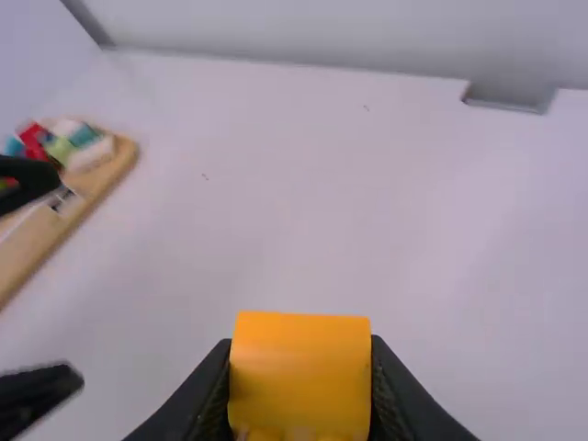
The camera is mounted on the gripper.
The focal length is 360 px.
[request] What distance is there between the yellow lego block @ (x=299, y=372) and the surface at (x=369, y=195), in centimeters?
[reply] 22.1 cm
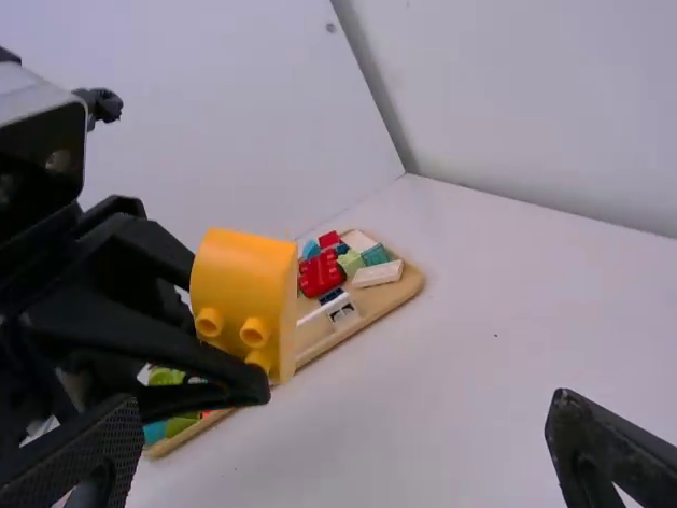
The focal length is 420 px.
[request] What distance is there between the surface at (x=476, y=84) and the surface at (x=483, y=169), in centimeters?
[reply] 13.2 cm
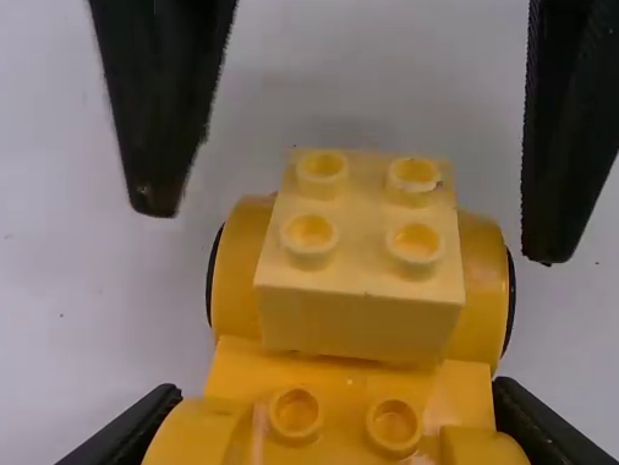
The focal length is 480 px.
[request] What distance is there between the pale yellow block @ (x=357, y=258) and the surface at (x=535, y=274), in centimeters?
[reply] 6.8 cm
